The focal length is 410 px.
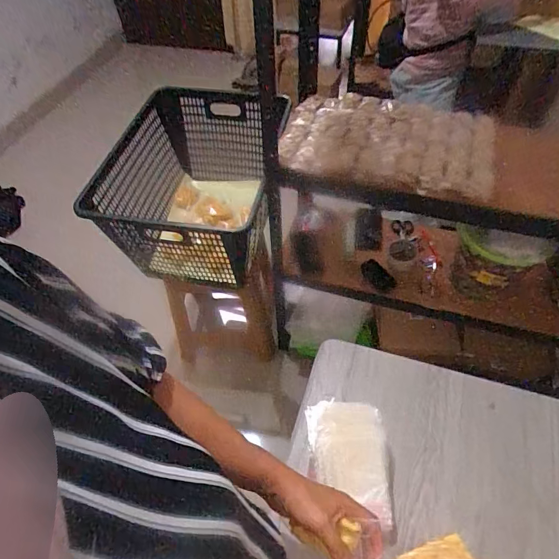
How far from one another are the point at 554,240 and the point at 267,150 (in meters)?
0.636

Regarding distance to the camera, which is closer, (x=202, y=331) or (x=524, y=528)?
(x=524, y=528)

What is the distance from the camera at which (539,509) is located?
22.63 inches

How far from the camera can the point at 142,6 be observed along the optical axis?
0.763 meters

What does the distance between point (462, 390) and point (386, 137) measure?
58.7 centimetres

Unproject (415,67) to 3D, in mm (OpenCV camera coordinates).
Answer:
(480, -749, 1448)

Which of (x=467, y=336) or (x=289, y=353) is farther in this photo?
(x=289, y=353)

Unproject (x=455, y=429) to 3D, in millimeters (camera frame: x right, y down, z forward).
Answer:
(280, 239, 651)

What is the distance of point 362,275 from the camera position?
4.098 ft

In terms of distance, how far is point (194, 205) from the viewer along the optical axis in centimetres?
130.0

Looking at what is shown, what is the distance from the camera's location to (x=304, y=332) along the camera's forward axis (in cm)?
146.6

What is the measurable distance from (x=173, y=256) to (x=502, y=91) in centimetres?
126.9

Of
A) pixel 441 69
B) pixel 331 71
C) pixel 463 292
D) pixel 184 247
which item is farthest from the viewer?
pixel 331 71

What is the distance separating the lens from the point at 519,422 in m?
0.650

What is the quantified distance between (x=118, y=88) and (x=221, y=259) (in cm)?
66.5

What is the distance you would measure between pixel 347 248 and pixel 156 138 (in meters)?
0.695

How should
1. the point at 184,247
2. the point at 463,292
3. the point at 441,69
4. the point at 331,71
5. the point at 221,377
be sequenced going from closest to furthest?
the point at 184,247, the point at 463,292, the point at 441,69, the point at 221,377, the point at 331,71

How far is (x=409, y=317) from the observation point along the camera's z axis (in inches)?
48.87

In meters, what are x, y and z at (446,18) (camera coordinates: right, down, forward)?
(0.517, -0.809, 1.270)

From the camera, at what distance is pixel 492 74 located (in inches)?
54.71

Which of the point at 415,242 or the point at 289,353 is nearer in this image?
the point at 415,242

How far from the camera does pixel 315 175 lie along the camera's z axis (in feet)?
3.035

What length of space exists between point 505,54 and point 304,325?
109.4cm
